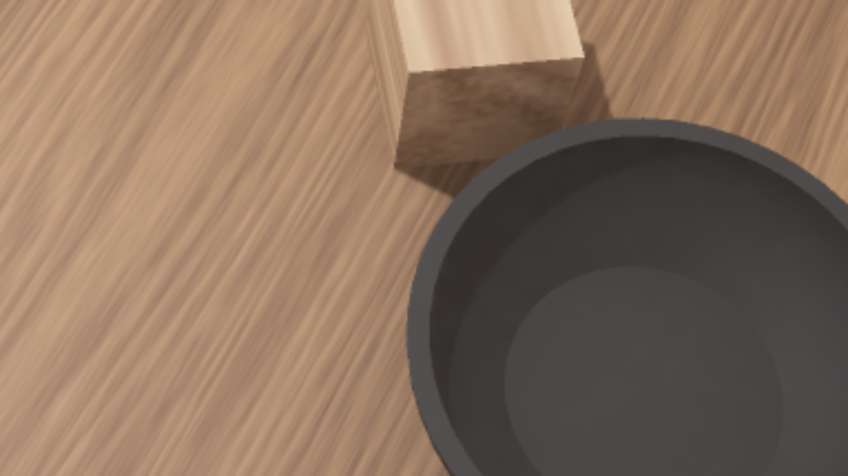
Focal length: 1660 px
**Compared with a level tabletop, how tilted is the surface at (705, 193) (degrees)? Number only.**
54

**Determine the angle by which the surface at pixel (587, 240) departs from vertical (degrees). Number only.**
51

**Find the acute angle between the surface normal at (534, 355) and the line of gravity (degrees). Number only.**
0

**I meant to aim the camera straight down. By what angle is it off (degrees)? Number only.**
30

